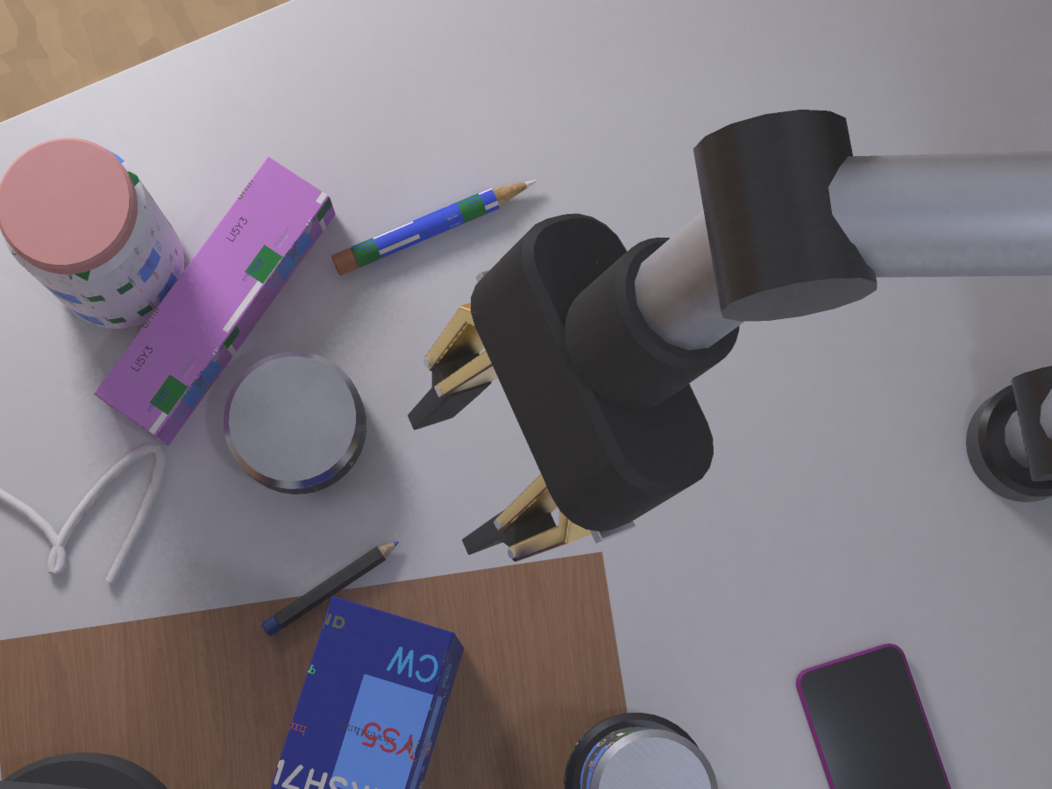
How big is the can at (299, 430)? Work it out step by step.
True span ≈ 8.8 cm
Opposite edges: (258, 361), (331, 484)
Apparent span = √((331 − 258)² + (484 − 361)²) = 143 px
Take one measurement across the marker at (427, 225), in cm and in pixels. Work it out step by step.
True span ≈ 13.9 cm
Opposite edges: (334, 265), (536, 180)
Apparent span = √((536 − 334)² + (265 − 180)²) = 219 px
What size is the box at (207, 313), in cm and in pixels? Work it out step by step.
True span ≈ 18.2 cm
Opposite edges: (130, 420), (304, 180)
Apparent span = √((304 − 130)² + (420 − 180)²) = 296 px
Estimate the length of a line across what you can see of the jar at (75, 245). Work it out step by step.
True span ≈ 8.0 cm
Opposite edges: (41, 283), (138, 178)
Apparent span = √((138 − 41)² + (283 − 178)²) = 143 px
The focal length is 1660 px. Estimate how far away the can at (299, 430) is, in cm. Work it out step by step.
Depth = focal length × true span / apparent span = 1660 × 8.8 / 143 = 102.2 cm
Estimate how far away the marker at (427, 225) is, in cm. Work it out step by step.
Depth = focal length × true span / apparent span = 1660 × 13.9 / 219 = 105.4 cm
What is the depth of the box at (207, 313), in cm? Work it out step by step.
Depth = focal length × true span / apparent span = 1660 × 18.2 / 296 = 102.1 cm
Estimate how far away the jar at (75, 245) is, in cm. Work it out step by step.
Depth = focal length × true span / apparent span = 1660 × 8.0 / 143 = 92.9 cm
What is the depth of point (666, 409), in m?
0.679
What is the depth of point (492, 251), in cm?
106.4
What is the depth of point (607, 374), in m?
0.651
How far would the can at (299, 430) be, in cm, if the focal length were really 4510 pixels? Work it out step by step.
Depth = focal length × true span / apparent span = 4510 × 8.8 / 143 = 277.5 cm
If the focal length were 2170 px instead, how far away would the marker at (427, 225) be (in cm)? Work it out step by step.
Depth = focal length × true span / apparent span = 2170 × 13.9 / 219 = 137.7 cm
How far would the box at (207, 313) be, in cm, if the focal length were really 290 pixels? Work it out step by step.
Depth = focal length × true span / apparent span = 290 × 18.2 / 296 = 17.8 cm
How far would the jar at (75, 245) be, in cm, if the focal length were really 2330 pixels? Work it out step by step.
Depth = focal length × true span / apparent span = 2330 × 8.0 / 143 = 130.3 cm
